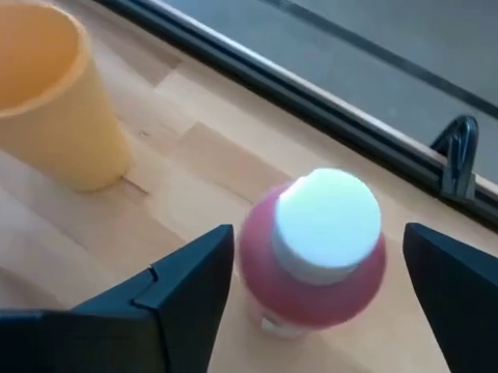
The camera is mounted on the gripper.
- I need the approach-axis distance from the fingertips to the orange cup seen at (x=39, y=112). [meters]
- Around 0.067 m forward.
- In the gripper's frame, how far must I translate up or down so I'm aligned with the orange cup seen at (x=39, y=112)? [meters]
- The gripper's vertical error to the orange cup seen at (x=39, y=112), expressed in its own frame, is 0.031 m up.
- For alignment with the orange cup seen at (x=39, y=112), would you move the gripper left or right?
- Left.
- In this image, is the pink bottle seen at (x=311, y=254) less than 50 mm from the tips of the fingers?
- yes
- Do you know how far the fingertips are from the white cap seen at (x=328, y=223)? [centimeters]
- Around 2.7 cm to the white cap seen at (x=328, y=223).
